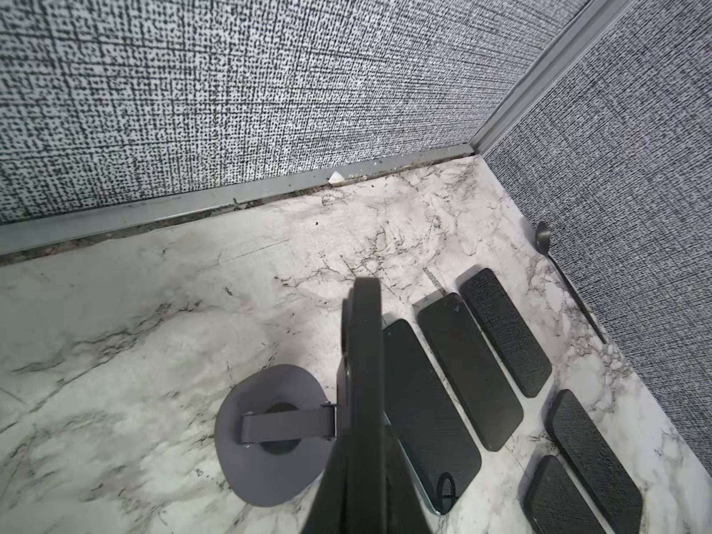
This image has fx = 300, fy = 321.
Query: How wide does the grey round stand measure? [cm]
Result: 7.9
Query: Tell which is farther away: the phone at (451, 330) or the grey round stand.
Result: phone
